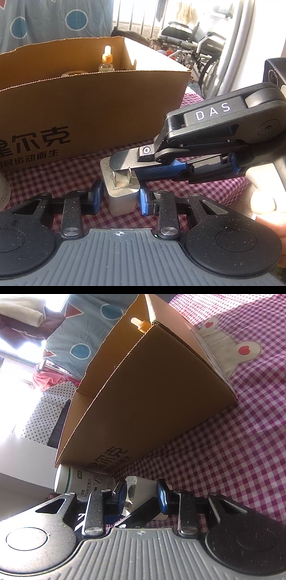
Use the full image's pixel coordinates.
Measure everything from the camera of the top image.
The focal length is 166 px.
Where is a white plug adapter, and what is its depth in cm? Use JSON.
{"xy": [122, 187], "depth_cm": 11.9}
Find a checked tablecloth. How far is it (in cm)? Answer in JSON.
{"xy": [76, 167], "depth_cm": 18.6}
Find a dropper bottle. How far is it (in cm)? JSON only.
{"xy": [106, 59], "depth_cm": 26.9}
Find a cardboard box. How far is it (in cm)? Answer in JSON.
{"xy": [80, 103], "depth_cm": 14.8}
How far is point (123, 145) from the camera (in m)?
0.219
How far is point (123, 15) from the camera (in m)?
1.218
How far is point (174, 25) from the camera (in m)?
1.147
